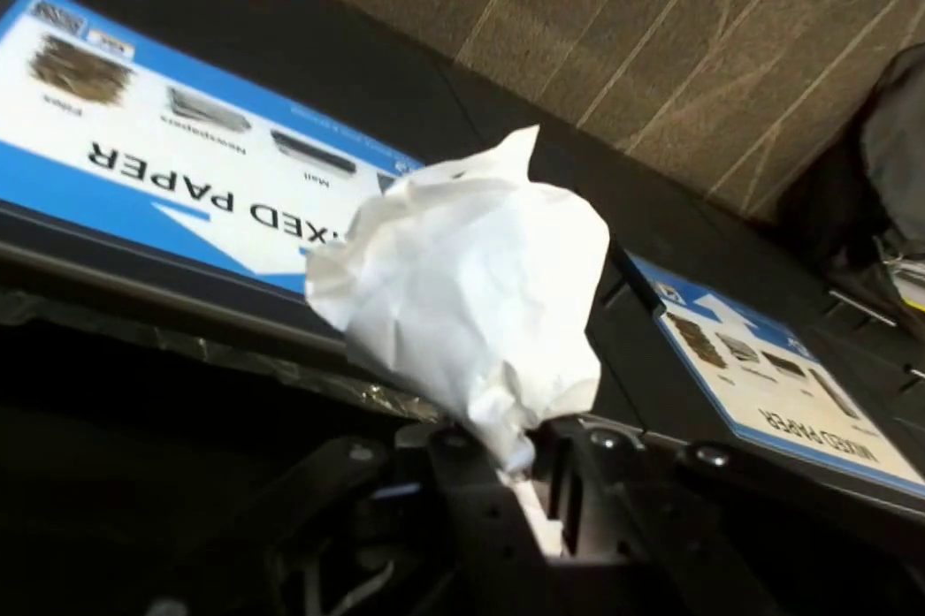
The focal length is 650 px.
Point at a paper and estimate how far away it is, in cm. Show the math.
Location: (452, 288)
Edge pixels: (385, 377), (601, 220)
Span in the image = √((601 - 385)² + (377 - 220)²) = 267 px
Physical span ≈ 6.2 cm
Depth = focal length × physical span / span in the image = 650 × 6.2 / 267 = 15.1 cm
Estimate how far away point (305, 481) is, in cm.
11.2
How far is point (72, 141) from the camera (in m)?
0.29
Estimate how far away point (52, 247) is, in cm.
23.7
